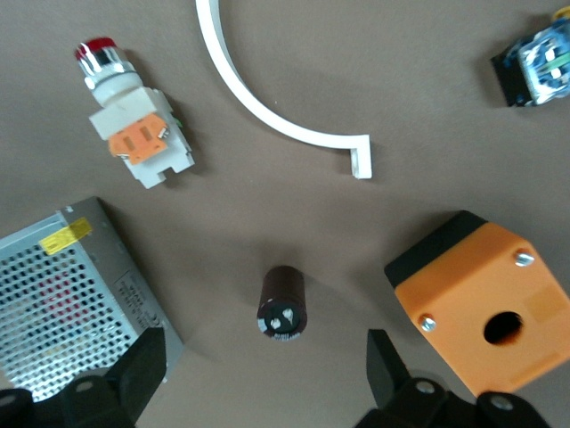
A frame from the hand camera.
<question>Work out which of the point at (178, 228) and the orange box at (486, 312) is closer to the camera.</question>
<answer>The orange box at (486, 312).</answer>
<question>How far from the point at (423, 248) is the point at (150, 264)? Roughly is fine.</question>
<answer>7 inches.</answer>
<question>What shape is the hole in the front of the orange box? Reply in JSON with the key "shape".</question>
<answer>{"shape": "round"}</answer>
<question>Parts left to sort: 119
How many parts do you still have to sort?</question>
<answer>I still have 119 parts to sort.</answer>
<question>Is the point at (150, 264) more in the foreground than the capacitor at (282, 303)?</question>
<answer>No.</answer>
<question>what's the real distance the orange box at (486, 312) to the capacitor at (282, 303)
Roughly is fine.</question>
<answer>4 inches.</answer>
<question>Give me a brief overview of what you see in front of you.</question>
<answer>Several electrical parts are spread out on a plain greyish-brown surface. There is a metal case with a perforated top, a push button with a red top, a dark cylindrical capacitor, an orange box with a black base, a curved white strip and a clear-and-blue component. Two black gripper fingers show at the bottom of the view.</answer>
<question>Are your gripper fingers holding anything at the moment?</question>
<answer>No, nothing is held.</answer>
